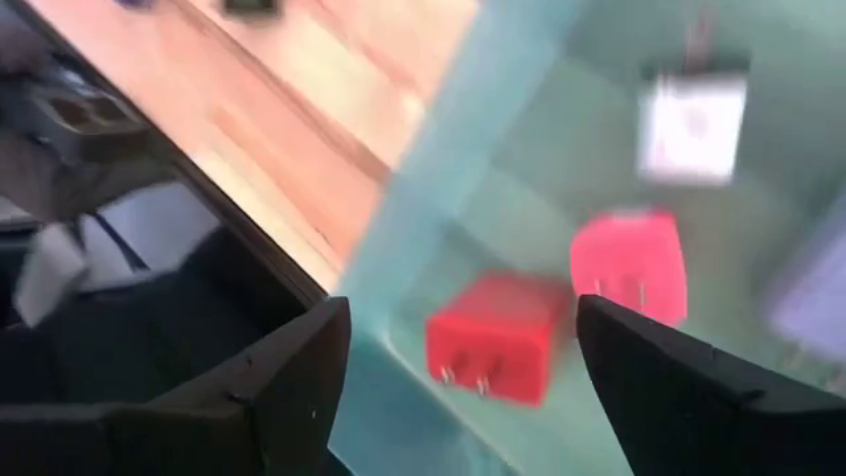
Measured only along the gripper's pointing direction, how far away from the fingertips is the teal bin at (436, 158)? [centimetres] Approximately 11.6 cm
